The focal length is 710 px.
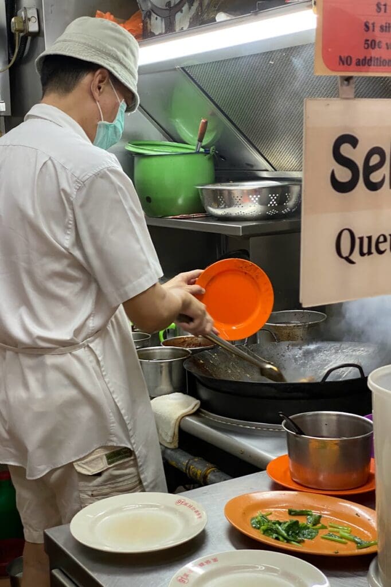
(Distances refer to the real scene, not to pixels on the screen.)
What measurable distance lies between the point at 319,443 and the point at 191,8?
173 cm

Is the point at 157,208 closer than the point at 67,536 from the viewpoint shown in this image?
No

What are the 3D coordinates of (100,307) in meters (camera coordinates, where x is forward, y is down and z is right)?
(1.87, 0.04, -0.25)

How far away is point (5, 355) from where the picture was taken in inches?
75.5

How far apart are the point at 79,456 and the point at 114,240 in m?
0.60

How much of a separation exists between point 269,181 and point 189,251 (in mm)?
694

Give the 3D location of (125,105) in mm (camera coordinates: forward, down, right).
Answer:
(2154, -573, -212)

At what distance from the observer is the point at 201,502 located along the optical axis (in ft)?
4.46

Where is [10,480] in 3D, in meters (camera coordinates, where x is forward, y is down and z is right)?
(2.94, 0.78, -0.77)

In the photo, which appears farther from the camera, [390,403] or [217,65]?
[217,65]

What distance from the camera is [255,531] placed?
1.19 m

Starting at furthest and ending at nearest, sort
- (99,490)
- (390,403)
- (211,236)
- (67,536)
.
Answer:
(211,236), (99,490), (67,536), (390,403)

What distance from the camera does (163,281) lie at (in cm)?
320

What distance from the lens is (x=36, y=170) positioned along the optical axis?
1.79m

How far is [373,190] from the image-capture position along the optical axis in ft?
3.42

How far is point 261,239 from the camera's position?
8.70 ft

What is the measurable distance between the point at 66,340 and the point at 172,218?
1129mm

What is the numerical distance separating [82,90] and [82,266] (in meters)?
0.51

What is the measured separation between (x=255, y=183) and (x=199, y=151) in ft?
1.31

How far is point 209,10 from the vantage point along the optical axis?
2.41m

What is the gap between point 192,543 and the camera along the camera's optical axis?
1.19 metres

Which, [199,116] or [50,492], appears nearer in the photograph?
[50,492]

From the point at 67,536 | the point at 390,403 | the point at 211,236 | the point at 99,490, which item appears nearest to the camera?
the point at 390,403
